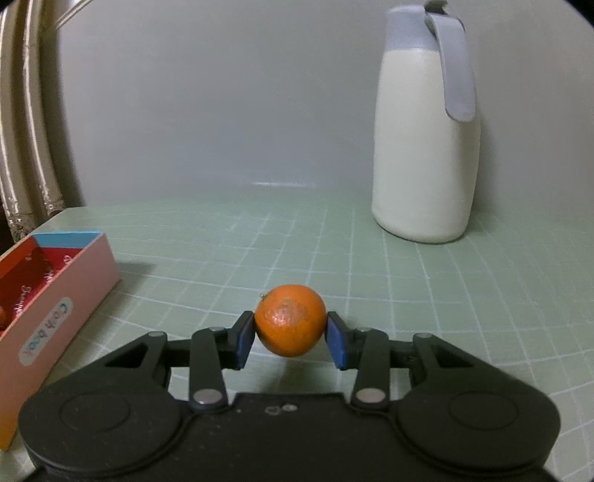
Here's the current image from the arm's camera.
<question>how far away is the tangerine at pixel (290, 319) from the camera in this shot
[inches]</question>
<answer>Estimated at 4.8 in.</answer>
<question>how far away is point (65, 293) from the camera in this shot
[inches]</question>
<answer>Estimated at 7.0 in.</answer>
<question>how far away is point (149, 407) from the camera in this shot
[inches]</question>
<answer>Estimated at 1.9 in.</answer>
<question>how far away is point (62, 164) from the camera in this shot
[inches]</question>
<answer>Estimated at 21.0 in.</answer>
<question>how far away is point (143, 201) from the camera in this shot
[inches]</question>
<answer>Estimated at 20.0 in.</answer>
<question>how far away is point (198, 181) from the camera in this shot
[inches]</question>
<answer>Estimated at 18.7 in.</answer>
